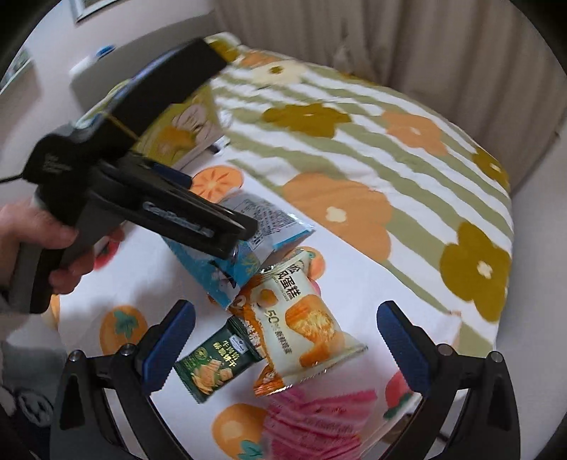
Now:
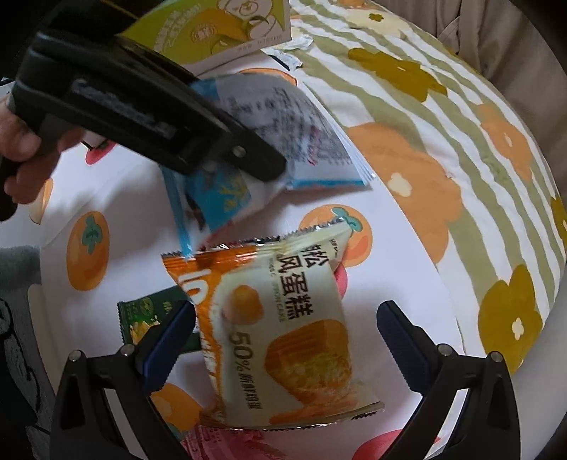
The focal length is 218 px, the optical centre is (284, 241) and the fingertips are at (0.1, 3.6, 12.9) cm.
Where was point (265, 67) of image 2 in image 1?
[213, 166]
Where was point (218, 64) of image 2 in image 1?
[178, 170]
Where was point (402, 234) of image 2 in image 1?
[342, 251]
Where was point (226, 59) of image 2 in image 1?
[183, 164]
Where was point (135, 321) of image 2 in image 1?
[194, 368]
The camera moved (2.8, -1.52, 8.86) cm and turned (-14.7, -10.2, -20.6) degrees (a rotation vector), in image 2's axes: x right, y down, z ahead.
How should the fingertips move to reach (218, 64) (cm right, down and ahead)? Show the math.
In image 1: (178, 170)
Lens distortion: too large to triangulate
Estimated depth ≈ 18.5 cm
Right of the camera ≈ -7.8 cm
Down from the camera ≈ -20.9 cm
From the fingertips = (right, down, depth) - fingertips = (-7.8, -20.9, 18.5) - (0.1, 3.6, 12.9) = (-7.9, -24.5, 5.6) cm
Between the fingers? no
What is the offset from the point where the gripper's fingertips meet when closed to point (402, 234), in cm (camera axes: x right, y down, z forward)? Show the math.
In image 1: (342, 251)
Lens distortion: too large to triangulate
Estimated depth ≈ 13.5 cm
Right of the camera ≈ 8.2 cm
Down from the camera ≈ -0.5 cm
From the fingertips = (right, down, depth) - fingertips = (8.2, -0.5, 13.5) - (0.1, 3.6, 12.9) = (8.1, -4.1, 0.6) cm
Between the fingers? no
